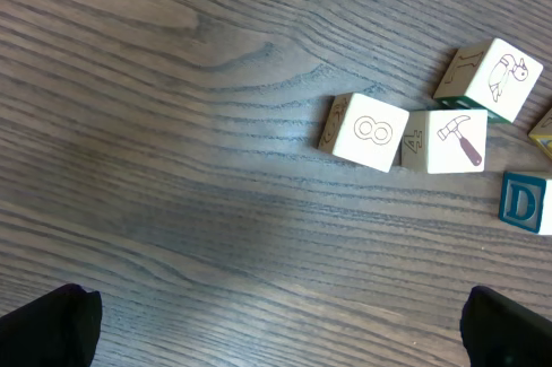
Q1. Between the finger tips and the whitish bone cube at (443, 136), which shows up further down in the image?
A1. the finger tips

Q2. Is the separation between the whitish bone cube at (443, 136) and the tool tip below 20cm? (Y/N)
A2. Y

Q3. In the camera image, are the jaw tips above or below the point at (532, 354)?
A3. above

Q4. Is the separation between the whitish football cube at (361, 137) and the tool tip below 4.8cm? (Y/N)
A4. N

